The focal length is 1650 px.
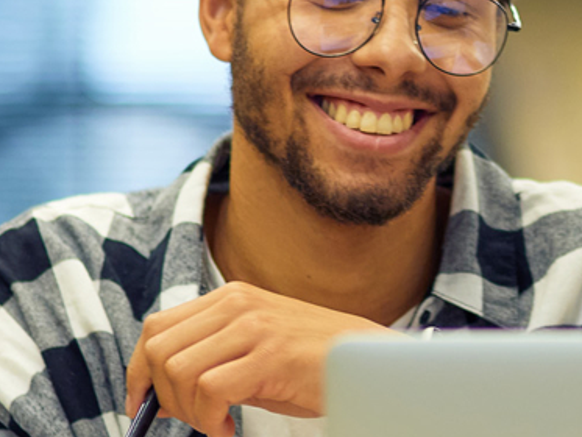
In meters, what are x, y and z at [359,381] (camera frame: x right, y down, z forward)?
(0.03, 0.06, 0.66)

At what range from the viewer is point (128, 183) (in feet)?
20.2

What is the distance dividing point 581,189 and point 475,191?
0.12 metres

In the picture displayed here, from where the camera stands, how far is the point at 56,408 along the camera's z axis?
4.52 ft

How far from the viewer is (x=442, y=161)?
1487 millimetres

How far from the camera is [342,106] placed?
4.87 feet

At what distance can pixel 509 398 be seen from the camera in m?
0.63

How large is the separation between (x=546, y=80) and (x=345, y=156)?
4554 mm

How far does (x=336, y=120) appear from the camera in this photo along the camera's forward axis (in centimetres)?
148

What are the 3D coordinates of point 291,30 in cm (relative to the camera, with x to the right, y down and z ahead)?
(0, -17, 147)

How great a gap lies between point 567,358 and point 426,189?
2.88 feet

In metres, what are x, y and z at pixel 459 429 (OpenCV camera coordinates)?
(0.06, 0.08, 0.64)

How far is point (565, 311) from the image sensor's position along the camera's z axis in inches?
57.9

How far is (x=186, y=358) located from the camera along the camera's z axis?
3.40 ft

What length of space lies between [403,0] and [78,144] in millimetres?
4830

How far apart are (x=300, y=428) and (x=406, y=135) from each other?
28 centimetres

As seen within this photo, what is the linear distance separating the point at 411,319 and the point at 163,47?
469 centimetres

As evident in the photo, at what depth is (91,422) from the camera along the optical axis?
138cm
